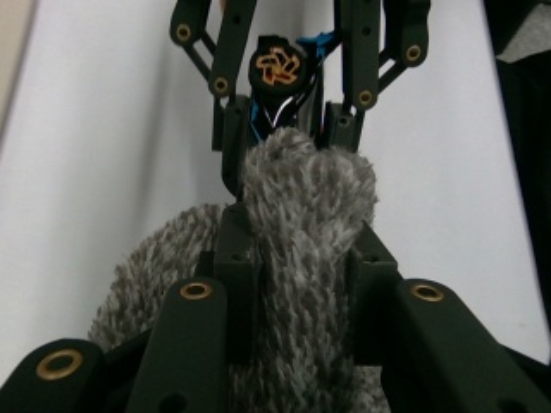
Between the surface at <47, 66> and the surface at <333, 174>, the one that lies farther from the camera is the surface at <47, 66>.
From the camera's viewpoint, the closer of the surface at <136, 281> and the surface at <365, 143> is the surface at <136, 281>.
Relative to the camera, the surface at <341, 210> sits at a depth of 8 centimetres.
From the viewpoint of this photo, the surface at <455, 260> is 21 centimetres away.
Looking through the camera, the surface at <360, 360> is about 8 centimetres away.
